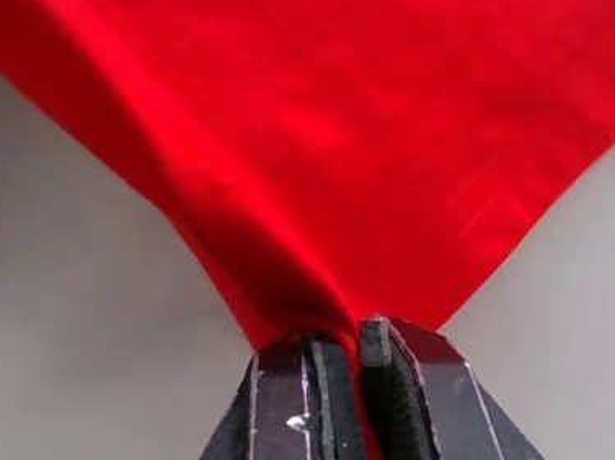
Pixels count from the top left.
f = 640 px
1. Assess if the surface at (542, 178) is at a larger distance from the camera than the surface at (232, 423).
Yes
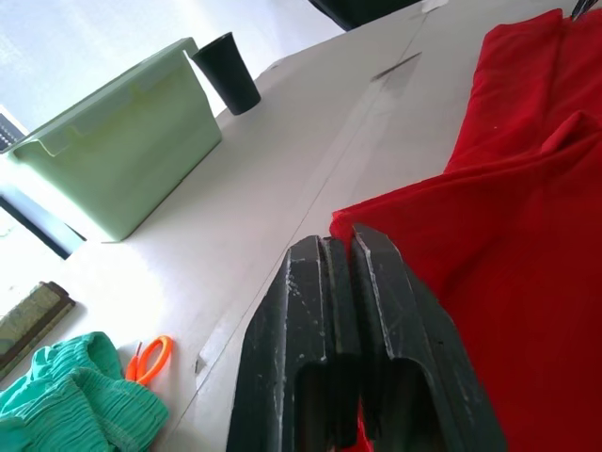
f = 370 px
2. Assess if the surface at (532, 227) is at a larger distance from the camera than the surface at (363, 267).
Yes
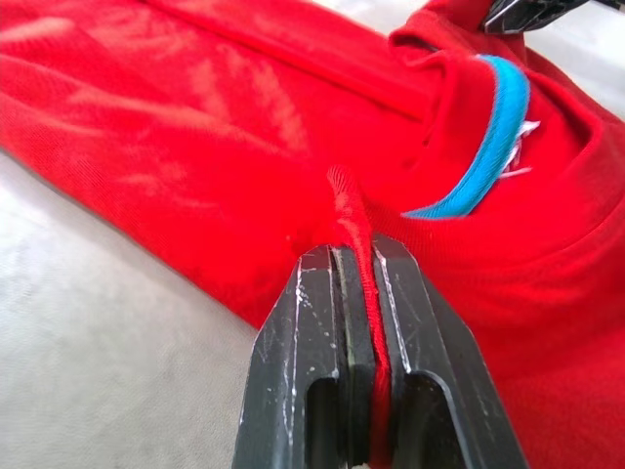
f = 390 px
3. Assess if the surface at (531, 222) is at a larger distance from the camera than the surface at (227, 68).
No
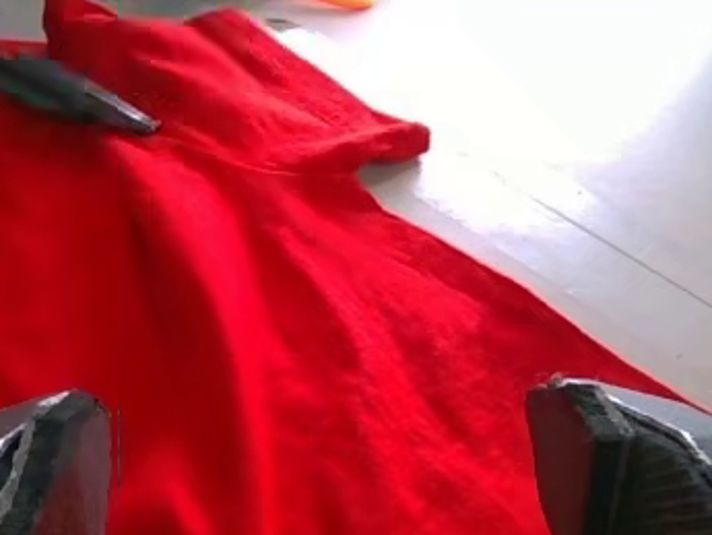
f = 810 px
4. Assess if the surface at (564, 410) is at a larger distance from the camera than the surface at (106, 203).
No
